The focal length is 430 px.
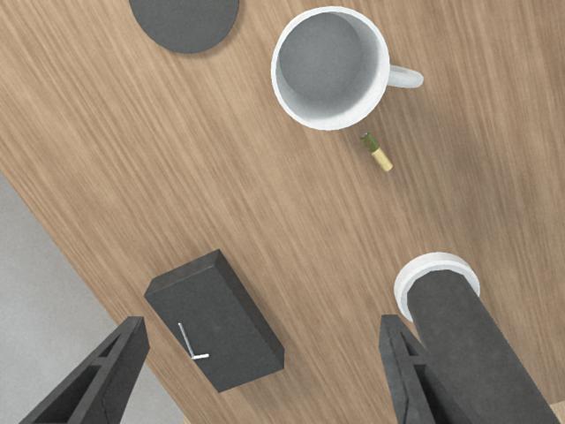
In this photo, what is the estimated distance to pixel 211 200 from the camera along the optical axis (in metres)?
0.448

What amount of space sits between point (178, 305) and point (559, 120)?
0.424 meters

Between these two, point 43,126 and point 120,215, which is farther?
point 120,215

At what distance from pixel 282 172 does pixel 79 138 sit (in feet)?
0.672

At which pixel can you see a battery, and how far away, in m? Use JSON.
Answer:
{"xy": [376, 151], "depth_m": 0.412}

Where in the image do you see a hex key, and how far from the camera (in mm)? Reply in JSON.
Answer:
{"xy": [189, 346], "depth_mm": 483}

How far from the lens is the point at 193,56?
0.388 meters

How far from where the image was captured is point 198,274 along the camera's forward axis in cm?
44.5

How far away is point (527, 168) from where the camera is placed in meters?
0.427

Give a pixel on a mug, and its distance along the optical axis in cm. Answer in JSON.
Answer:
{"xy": [334, 68], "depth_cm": 38.6}

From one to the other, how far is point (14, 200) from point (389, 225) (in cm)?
55.5

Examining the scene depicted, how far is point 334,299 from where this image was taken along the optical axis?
49.8cm

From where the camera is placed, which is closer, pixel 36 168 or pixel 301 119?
pixel 301 119

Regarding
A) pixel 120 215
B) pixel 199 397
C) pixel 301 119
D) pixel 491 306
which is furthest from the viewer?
pixel 199 397

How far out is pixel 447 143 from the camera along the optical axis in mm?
418

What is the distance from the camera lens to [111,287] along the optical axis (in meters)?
0.497

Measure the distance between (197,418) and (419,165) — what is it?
44.5 cm

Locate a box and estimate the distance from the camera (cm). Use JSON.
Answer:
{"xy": [216, 321], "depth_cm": 47.1}

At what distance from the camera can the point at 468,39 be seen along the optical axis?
1.240 feet

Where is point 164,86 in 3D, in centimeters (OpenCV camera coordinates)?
(-11.0, -11.8, 40.0)

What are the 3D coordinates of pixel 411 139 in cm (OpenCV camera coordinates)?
(12.6, -7.1, 41.7)
